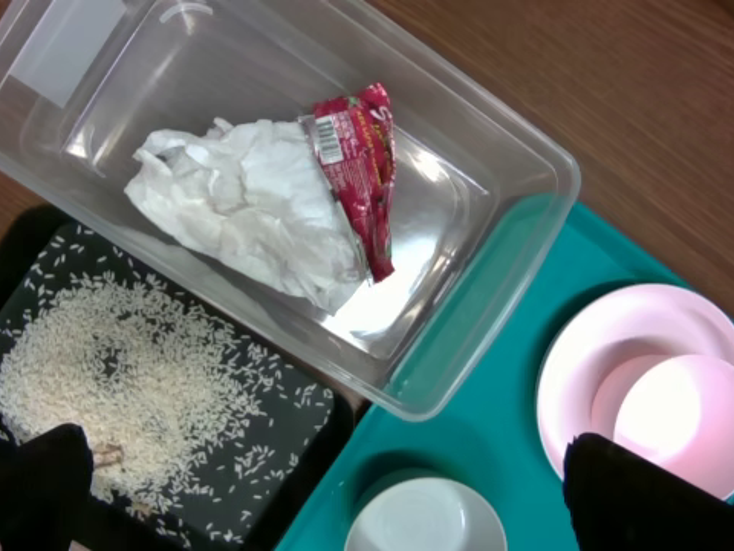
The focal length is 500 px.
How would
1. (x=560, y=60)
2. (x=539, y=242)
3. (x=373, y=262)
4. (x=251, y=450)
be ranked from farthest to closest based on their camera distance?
1. (x=560, y=60)
2. (x=251, y=450)
3. (x=373, y=262)
4. (x=539, y=242)

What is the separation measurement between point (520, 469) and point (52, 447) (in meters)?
0.403

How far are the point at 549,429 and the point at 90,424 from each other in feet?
1.165

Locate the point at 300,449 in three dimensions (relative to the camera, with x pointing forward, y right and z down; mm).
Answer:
(384, -52, 135)

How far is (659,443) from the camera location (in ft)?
1.418

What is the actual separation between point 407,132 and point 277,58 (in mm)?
112

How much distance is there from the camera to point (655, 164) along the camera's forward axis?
16.85 inches

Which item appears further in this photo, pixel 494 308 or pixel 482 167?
pixel 482 167

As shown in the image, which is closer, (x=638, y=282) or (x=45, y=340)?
(x=45, y=340)

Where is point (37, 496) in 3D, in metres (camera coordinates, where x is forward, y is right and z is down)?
(0.074, -0.052, 0.035)

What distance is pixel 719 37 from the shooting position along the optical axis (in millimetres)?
432

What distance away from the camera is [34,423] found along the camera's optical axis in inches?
13.77

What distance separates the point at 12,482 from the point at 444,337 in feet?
1.025

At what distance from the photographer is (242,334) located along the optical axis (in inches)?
14.68

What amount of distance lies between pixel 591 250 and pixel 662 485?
1.224ft

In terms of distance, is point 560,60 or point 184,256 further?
point 560,60

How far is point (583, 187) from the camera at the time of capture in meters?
0.418

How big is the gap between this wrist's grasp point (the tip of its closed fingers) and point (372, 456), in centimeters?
32.0

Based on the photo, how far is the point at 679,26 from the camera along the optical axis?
42.6 cm

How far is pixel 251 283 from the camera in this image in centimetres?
36.4

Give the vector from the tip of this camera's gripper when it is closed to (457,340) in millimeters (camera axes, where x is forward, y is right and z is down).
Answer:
(233, 66, 8)

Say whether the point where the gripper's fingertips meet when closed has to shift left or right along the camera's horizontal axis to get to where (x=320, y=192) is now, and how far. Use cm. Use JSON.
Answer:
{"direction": "left", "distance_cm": 2.6}

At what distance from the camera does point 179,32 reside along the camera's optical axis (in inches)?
14.00

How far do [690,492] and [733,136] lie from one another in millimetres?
474

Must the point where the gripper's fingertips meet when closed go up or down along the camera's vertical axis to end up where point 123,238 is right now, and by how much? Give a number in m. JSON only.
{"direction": "up", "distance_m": 0.055}

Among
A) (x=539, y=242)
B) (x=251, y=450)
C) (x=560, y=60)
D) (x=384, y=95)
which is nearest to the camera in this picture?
(x=539, y=242)

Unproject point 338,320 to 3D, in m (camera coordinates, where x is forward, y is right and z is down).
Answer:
(0.385, -0.023, 0.035)
